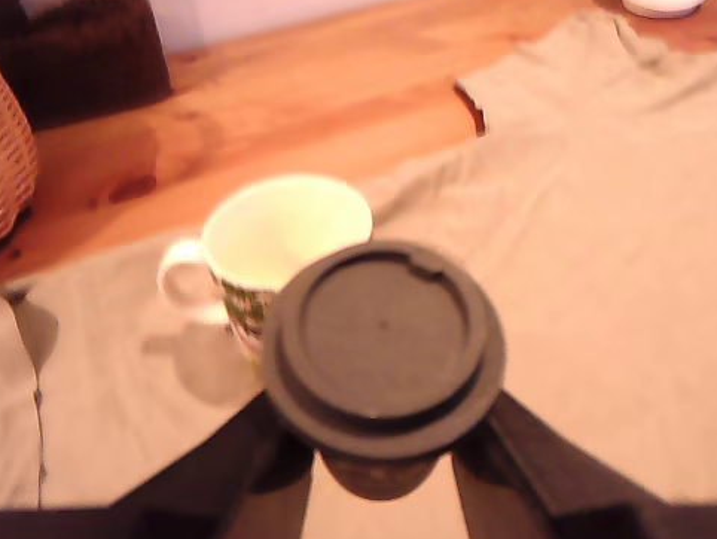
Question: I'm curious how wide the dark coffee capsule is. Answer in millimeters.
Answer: Approx. 35 millimeters.

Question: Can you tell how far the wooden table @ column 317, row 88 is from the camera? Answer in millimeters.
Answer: Approx. 593 millimeters.

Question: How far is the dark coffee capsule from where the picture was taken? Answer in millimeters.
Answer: Approx. 95 millimeters.

